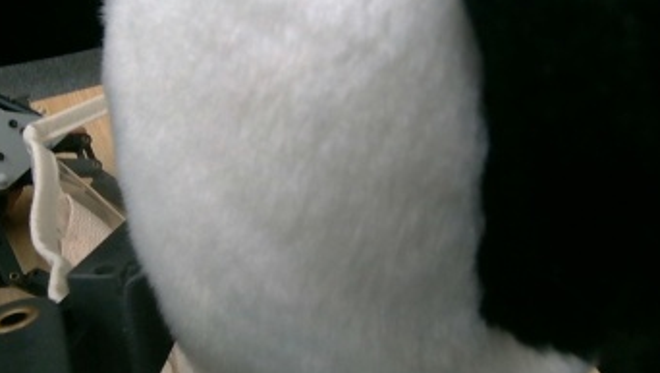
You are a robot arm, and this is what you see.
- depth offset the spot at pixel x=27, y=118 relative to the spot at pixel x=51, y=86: -0.958 metres
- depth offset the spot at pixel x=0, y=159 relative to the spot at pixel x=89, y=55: -1.011 metres
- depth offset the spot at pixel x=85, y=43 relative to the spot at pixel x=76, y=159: 0.889 metres
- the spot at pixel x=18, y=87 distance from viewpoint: 1.184 metres
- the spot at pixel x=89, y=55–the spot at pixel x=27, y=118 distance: 1.198 metres
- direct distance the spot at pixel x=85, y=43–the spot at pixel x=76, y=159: 1.106 metres
